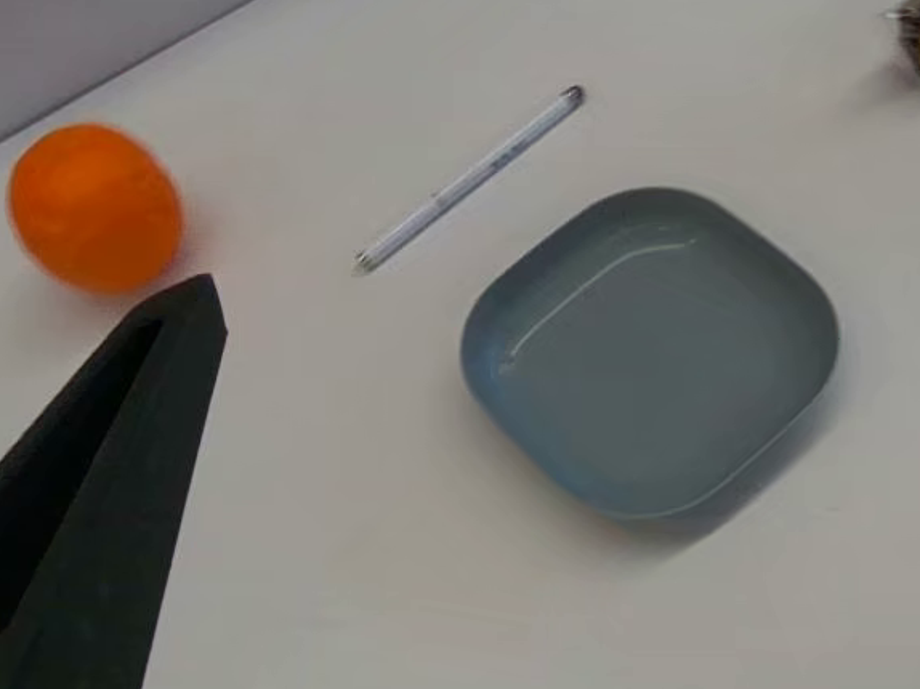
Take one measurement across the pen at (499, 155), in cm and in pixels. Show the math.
Actual size ≈ 14.1 cm
Edge pixels: (356, 269), (582, 91)
Size in pixels = sqrt((582 - 356)^2 + (269 - 91)^2) = 288 px
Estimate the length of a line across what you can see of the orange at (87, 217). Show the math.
Actual size ≈ 6.9 cm
Edge pixels: (40, 265), (149, 156)
Size in pixels = sqrt((149 - 40)^2 + (265 - 156)^2) = 154 px
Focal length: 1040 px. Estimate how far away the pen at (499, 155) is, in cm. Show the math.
Distance = focal length * actual size / size in pixels = 1040 * 14.1 / 288 = 50.9 cm
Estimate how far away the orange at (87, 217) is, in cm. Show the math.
Distance = focal length * actual size / size in pixels = 1040 * 6.9 / 154 = 46.6 cm
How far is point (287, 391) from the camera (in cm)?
46.0
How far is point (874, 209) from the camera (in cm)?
44.9
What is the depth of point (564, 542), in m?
0.400
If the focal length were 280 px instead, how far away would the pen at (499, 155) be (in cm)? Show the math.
Distance = focal length * actual size / size in pixels = 280 * 14.1 / 288 = 13.7 cm
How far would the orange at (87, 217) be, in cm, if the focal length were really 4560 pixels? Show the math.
Distance = focal length * actual size / size in pixels = 4560 * 6.9 / 154 = 204.3 cm
